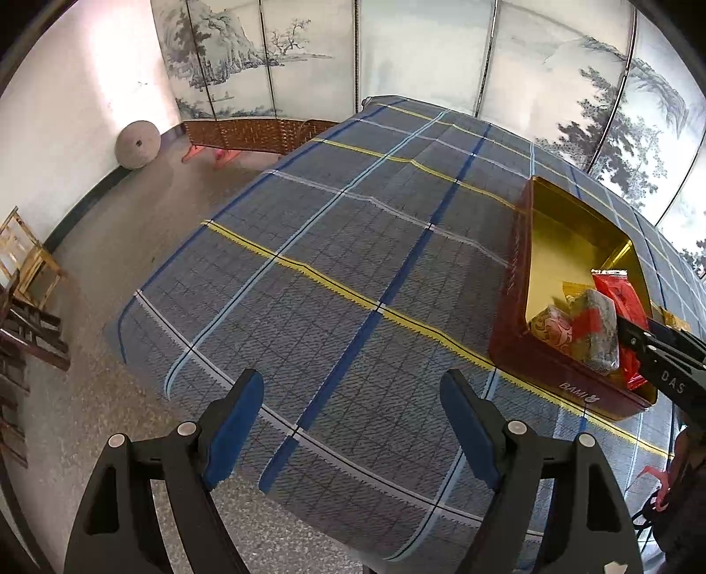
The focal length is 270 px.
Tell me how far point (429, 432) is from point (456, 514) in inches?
2.47

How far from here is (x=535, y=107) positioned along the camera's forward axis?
616 millimetres

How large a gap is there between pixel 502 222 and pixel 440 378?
0.660 ft

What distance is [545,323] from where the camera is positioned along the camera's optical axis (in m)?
0.169

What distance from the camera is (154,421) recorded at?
679 millimetres

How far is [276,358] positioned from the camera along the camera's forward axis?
7.19 inches

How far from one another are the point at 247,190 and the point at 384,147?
0.665 ft

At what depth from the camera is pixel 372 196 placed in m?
0.279

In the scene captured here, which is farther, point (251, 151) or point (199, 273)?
point (251, 151)

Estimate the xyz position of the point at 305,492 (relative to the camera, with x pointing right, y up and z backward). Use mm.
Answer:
(-29, -118, -134)

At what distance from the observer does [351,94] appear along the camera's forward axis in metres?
0.910

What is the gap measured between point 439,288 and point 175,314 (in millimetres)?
225

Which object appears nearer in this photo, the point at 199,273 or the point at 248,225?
the point at 199,273

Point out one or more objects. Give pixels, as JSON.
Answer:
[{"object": "grey bar", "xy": [596, 327]}, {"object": "red packet", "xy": [618, 296]}]

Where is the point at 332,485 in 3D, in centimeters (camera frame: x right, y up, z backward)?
(-1.2, -11.3, -13.8)

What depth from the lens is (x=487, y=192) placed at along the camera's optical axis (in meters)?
0.296

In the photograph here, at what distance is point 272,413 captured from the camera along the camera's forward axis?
0.532 feet

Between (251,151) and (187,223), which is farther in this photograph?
(251,151)
